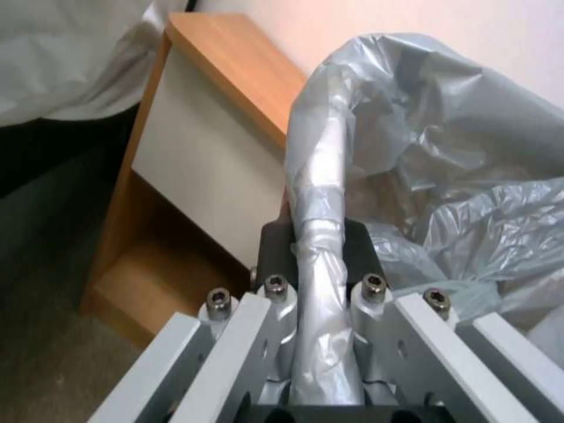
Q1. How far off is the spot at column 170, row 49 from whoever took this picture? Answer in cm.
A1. 32.1 cm

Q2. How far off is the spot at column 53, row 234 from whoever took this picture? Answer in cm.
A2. 54.9 cm

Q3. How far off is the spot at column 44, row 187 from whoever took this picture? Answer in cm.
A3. 49.8 cm

